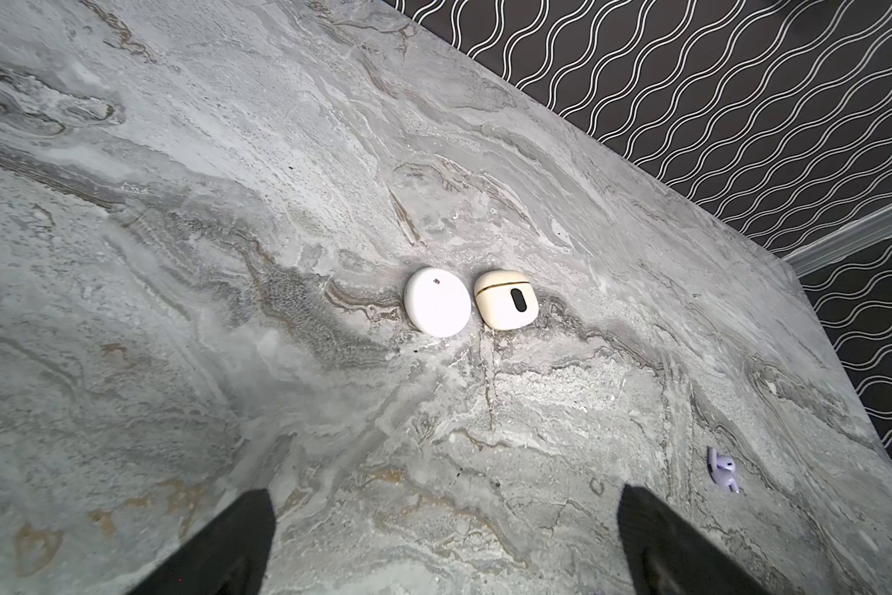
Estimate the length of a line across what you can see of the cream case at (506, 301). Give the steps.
Real span ~ 4.5 cm
Edge pixels: (496, 270), (515, 328)
Span in the image = sqrt((515 - 496)**2 + (328 - 270)**2) = 61 px
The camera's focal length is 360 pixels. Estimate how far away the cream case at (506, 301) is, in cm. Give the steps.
Depth = focal length * real span / span in the image = 360 * 4.5 / 61 = 26.6 cm
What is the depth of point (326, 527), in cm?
18.1
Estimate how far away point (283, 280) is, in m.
0.225
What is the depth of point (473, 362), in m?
0.266
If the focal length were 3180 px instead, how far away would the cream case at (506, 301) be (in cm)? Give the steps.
Depth = focal length * real span / span in the image = 3180 * 4.5 / 61 = 234.6 cm
